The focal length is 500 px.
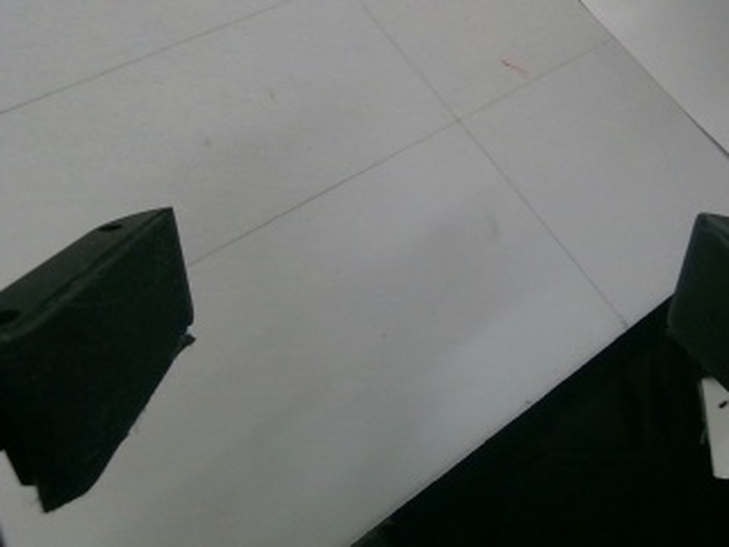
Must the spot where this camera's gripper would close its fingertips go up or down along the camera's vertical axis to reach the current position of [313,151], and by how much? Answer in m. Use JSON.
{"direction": "up", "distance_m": 0.044}

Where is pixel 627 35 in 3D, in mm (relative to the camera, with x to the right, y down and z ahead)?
(128, -116, 231)

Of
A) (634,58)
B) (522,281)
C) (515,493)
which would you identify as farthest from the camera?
(634,58)

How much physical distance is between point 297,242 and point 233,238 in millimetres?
23

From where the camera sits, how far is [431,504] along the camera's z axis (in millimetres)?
156

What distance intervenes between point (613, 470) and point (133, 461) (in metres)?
0.16

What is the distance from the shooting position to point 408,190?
0.19 meters

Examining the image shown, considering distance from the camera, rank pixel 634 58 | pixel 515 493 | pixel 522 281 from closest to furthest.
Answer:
1. pixel 515 493
2. pixel 522 281
3. pixel 634 58

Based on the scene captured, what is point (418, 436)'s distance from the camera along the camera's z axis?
0.16 meters

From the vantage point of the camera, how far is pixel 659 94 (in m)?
0.22

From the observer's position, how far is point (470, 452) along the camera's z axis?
0.16m

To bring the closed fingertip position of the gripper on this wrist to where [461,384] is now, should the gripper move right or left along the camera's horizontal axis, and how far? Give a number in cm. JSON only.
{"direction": "right", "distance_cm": 2.2}

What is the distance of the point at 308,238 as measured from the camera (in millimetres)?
185

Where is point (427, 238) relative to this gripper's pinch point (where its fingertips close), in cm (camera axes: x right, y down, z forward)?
(1.2, -0.9, 8.0)

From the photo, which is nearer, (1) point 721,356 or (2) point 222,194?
(1) point 721,356

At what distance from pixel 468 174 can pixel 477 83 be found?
1.87 inches

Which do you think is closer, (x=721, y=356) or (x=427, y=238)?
(x=721, y=356)

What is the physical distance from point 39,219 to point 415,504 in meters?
0.16

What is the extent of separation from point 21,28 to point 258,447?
0.639ft

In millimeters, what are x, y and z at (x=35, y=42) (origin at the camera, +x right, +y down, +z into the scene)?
(-133, -94, 208)

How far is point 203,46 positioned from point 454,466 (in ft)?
0.64

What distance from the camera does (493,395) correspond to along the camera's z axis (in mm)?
168

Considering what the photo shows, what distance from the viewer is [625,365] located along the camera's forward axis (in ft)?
0.58

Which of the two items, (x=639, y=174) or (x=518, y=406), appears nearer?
(x=518, y=406)

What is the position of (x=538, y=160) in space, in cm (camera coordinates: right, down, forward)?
(7.3, -4.7, 20.3)

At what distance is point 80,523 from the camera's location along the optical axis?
0.487 feet

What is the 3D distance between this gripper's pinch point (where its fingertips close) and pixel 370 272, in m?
0.07
